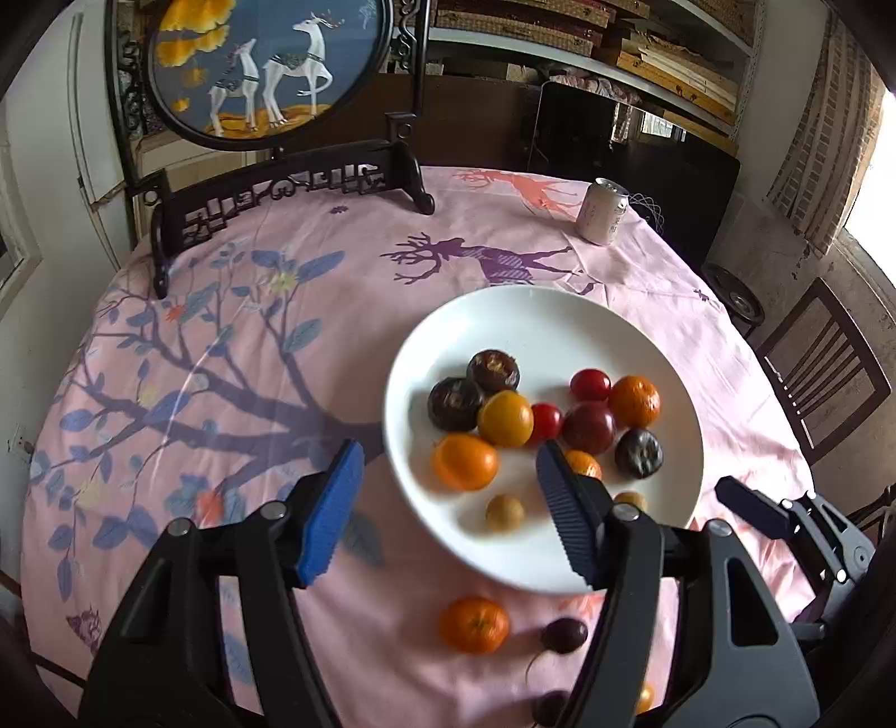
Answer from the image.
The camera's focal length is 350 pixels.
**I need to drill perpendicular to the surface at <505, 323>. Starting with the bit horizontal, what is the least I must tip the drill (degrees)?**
58

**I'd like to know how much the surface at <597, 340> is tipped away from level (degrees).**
33

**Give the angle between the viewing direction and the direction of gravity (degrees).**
38

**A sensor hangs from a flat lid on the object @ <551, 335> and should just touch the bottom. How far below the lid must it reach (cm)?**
2.9

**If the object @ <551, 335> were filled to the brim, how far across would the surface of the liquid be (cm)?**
24.1

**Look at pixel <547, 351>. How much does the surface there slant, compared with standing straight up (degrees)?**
85

